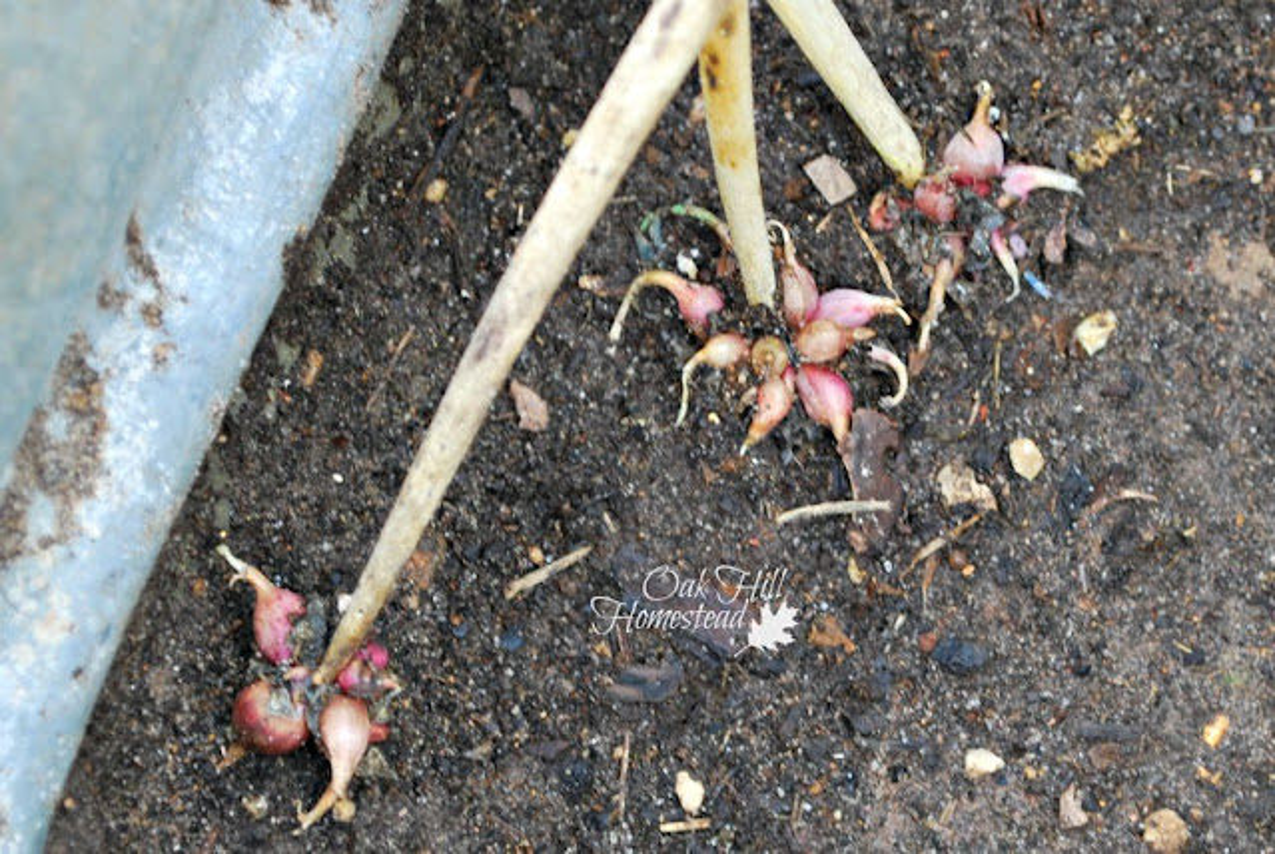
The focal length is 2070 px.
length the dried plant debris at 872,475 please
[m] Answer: Approx. 0.027 metres.
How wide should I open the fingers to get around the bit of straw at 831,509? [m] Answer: Approx. 0.003 metres.
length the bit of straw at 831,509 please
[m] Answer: Approx. 0.022 metres.
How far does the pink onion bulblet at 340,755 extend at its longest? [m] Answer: Approx. 0.025 metres.
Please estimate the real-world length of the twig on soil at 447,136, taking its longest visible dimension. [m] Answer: Approx. 0.029 metres.
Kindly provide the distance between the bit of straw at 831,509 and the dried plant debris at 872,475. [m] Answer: Approx. 0.011 metres.
